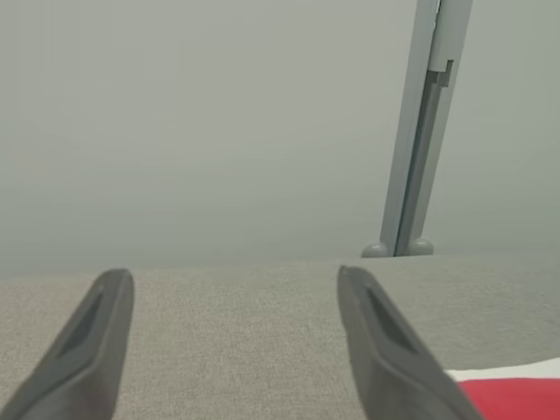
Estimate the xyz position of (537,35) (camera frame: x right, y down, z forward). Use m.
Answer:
(0.342, -0.232, 0.716)

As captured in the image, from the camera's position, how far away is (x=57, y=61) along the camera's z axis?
0.590m

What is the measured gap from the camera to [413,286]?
0.410 metres

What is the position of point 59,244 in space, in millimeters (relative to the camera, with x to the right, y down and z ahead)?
(-296, 47, 666)

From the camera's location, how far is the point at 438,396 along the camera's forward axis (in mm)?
75

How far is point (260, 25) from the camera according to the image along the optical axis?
0.632m

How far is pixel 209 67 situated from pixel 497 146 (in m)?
0.428

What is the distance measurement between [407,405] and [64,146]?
24.71 inches

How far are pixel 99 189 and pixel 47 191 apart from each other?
0.214 feet

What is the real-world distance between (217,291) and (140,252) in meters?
0.343

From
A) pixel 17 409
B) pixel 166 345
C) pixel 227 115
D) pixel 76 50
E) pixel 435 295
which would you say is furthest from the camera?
pixel 227 115

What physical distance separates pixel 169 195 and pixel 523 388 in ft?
1.698

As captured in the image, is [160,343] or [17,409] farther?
[160,343]

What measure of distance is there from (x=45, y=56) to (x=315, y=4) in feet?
1.065

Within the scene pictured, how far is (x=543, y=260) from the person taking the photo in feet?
1.567

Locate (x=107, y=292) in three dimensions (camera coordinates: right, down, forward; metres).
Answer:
(-0.031, 0.015, 0.089)

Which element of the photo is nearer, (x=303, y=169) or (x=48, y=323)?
(x=48, y=323)

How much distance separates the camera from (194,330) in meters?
0.333

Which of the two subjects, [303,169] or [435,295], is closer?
[435,295]

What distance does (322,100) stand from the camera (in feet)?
2.240

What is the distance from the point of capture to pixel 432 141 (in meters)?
0.745

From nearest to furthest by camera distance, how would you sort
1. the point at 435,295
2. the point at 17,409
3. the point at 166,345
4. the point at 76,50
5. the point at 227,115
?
the point at 17,409 → the point at 166,345 → the point at 435,295 → the point at 76,50 → the point at 227,115

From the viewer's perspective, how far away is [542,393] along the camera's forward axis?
9.47 inches
